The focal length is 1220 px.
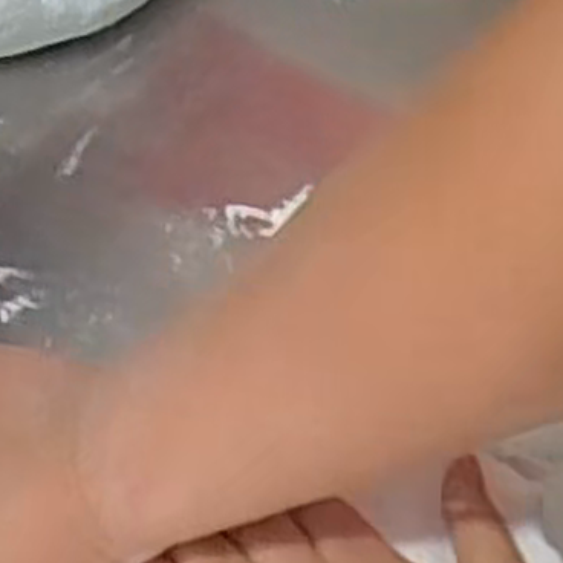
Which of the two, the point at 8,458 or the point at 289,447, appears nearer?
the point at 289,447

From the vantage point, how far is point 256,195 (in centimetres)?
52.8

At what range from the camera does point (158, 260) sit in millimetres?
497

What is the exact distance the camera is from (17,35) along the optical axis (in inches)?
21.07

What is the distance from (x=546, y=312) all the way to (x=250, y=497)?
4.01 inches

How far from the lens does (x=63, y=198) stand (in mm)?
516

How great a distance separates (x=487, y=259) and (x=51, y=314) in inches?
9.86

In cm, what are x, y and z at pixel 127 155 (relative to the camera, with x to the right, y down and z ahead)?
(-6.8, -5.6, 53.6)

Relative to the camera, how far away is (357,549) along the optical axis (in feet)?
1.248

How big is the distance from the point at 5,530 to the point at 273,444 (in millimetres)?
94

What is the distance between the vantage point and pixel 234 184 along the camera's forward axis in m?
0.531

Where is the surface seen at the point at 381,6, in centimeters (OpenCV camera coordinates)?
(5.0, -13.7, 60.9)

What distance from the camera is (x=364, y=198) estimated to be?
28.1 centimetres

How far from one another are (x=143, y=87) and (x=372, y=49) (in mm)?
116

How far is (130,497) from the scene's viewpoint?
341mm

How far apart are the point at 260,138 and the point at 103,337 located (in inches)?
5.20

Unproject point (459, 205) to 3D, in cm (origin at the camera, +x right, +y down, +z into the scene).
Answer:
(3.8, -1.7, 26.8)

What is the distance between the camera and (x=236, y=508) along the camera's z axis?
0.335m

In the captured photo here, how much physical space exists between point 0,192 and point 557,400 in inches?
11.86
